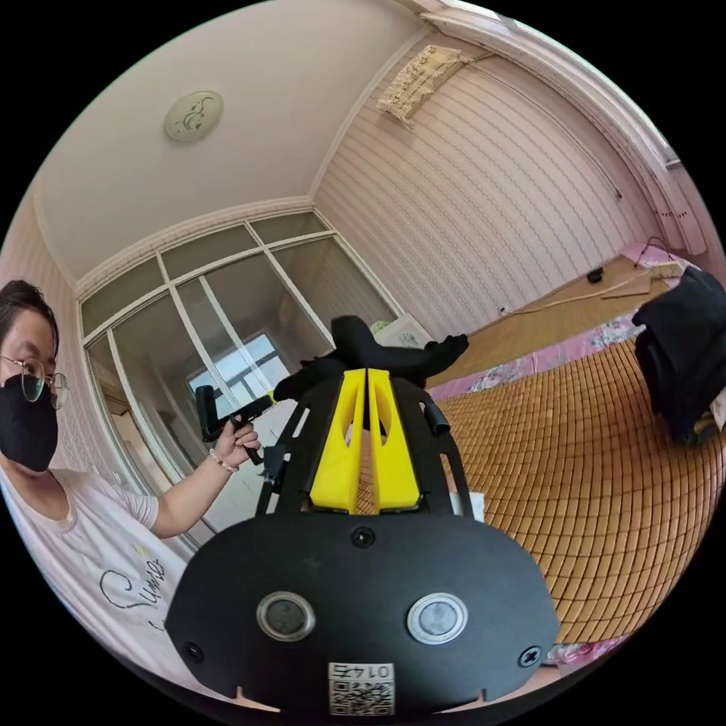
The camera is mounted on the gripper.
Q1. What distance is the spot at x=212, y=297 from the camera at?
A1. Maybe 57.2 in.

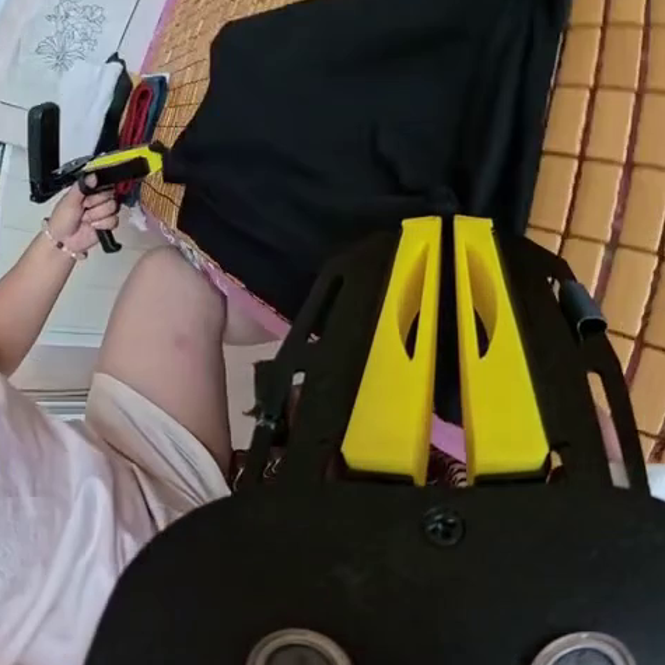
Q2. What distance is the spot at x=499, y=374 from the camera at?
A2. Maybe 2.8 in.

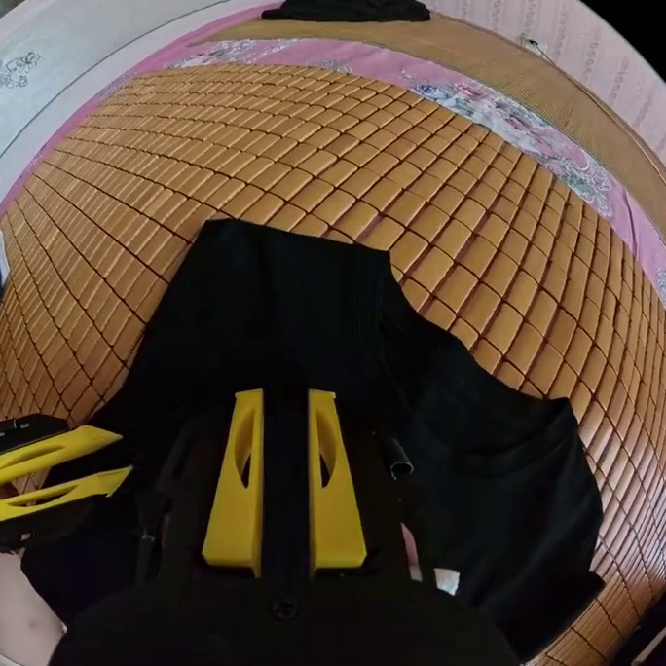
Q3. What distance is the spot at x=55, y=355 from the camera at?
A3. Maybe 7.3 in.

